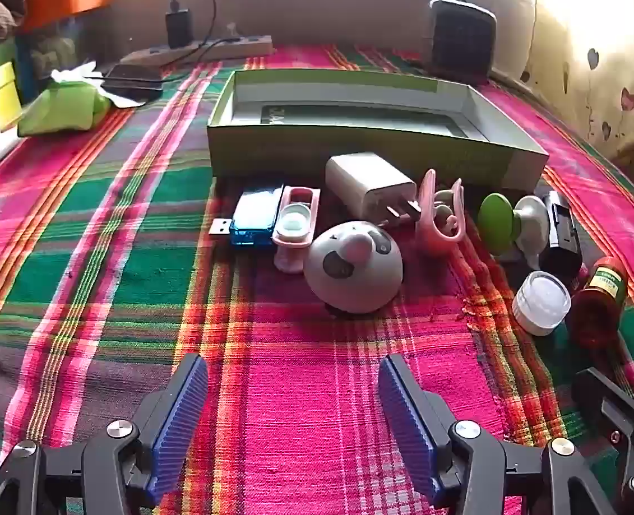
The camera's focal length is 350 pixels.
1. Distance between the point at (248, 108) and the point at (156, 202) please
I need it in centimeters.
roughly 15.0 cm
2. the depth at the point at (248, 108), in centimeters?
roughly 29.4 cm
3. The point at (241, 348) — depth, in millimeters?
roughly 127 mm
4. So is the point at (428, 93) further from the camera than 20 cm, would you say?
yes
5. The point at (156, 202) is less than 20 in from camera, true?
yes
